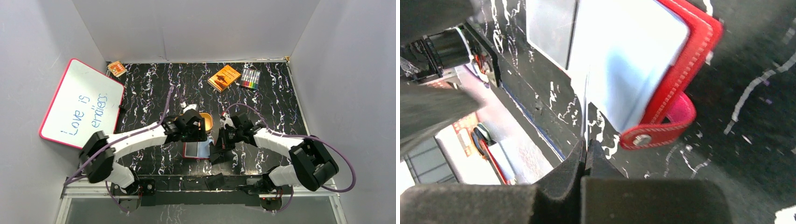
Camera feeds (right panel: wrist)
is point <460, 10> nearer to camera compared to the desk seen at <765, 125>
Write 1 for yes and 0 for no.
0

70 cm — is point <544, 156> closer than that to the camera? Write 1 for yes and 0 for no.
1

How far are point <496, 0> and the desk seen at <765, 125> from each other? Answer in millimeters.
291 mm

